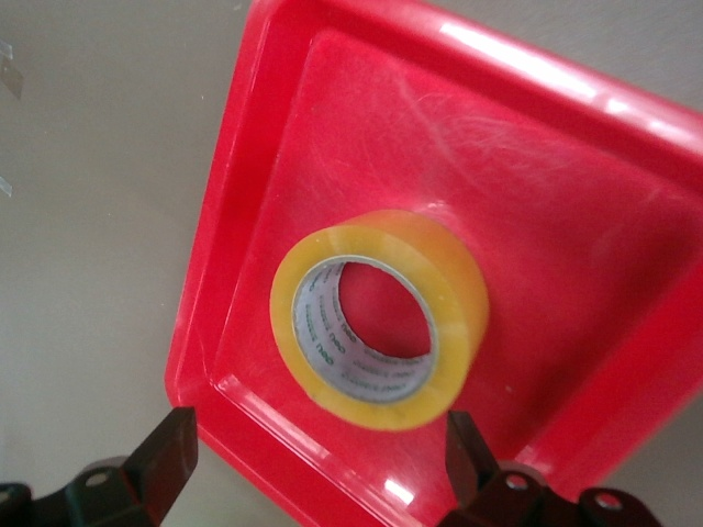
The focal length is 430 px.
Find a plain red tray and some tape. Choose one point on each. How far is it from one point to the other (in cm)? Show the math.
Plain red tray: pixel (367, 107), depth: about 23.1 cm
Tape: pixel (377, 390), depth: about 23.5 cm
Difference in the image plane: about 15.6 cm
Depth difference = 23.5 - 23.1 = 0.4 cm
Distance = sqrt(difference in the image plane^2 + depth difference^2) = sqrt(15.6^2 + 0.4^2) = 15.6 cm
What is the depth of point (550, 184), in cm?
20.1
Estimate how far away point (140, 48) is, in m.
0.295
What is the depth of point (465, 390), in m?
0.253
